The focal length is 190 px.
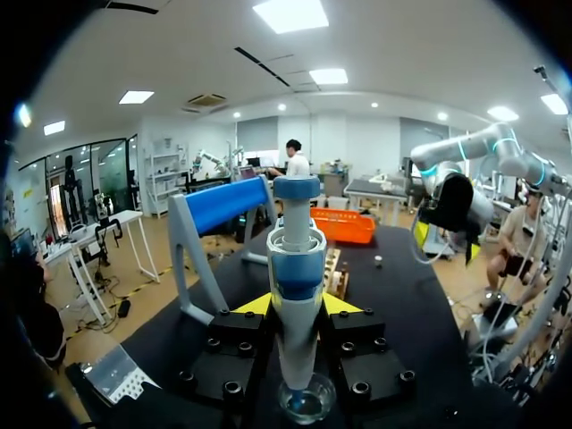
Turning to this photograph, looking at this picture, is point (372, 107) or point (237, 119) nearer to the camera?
point (372, 107)

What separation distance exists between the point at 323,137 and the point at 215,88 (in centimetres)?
326.8

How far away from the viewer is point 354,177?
16.886 feet

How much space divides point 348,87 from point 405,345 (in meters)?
4.141

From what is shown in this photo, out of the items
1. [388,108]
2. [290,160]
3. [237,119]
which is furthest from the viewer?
[237,119]

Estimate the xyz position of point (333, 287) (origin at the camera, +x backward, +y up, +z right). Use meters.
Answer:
(-0.443, -0.156, 0.094)

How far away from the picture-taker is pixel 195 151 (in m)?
4.614

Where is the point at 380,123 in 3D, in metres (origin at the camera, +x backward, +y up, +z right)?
(-4.463, 2.838, 2.395)

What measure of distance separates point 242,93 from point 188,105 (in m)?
1.340

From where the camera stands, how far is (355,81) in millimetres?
2690

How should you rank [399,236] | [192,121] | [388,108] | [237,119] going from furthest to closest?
[237,119]
[192,121]
[388,108]
[399,236]

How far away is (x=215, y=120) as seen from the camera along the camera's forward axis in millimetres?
4992

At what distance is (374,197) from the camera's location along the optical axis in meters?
1.855

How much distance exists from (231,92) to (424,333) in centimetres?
442.3

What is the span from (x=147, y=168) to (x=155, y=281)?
3.410 metres

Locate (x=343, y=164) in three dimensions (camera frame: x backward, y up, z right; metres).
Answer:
(-4.209, 1.382, 1.122)

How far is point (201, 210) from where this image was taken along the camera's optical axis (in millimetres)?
292

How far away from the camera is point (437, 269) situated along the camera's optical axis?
171.7 centimetres

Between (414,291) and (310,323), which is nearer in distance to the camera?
(310,323)

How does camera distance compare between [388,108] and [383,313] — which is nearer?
[383,313]

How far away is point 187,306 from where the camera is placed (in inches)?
13.89

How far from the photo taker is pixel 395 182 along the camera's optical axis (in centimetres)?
446.3

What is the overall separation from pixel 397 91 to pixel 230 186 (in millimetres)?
4163
